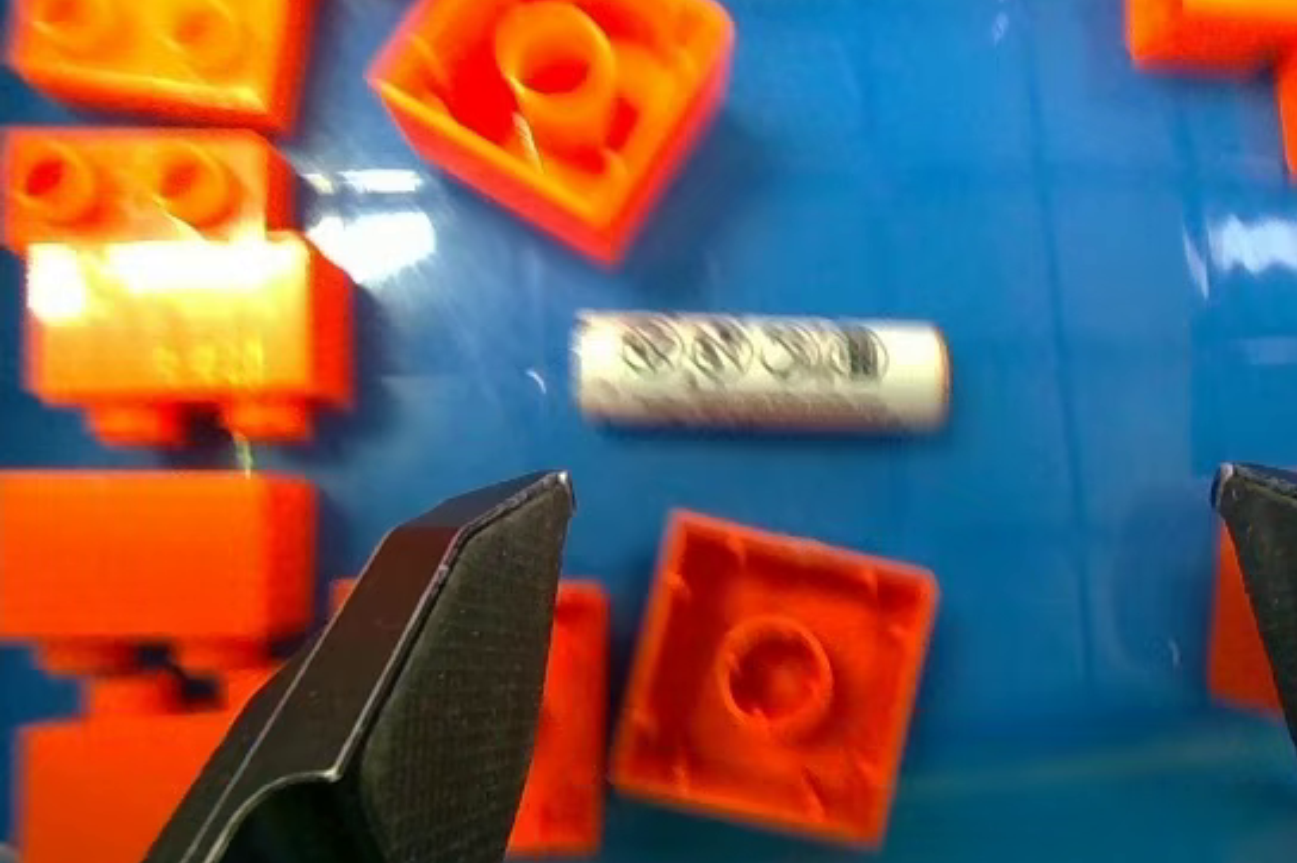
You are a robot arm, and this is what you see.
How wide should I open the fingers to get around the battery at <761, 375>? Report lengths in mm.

Roughly 15 mm

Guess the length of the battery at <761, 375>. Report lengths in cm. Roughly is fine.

Roughly 5 cm

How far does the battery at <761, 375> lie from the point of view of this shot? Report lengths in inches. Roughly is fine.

Roughly 5 in

